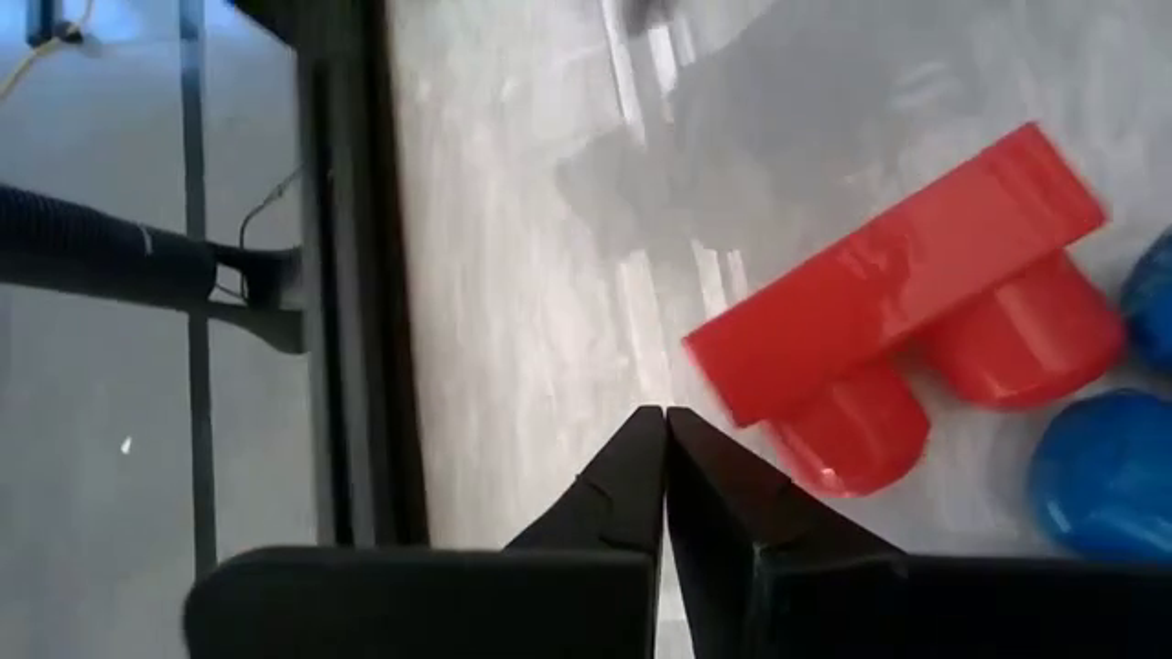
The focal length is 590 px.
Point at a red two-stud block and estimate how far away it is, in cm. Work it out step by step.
Pixel: (954, 280)
Endpoints: (863, 227), (971, 401)
Size in pixels = sqrt((971 - 863)^2 + (401 - 227)^2) = 205 px
Physical size: about 3.7 cm
Distance = focal length * physical size / size in pixels = 590 * 3.7 / 205 = 10.6 cm
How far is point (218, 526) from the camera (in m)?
1.360
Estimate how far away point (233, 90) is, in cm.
148.6
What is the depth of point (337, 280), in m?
0.155
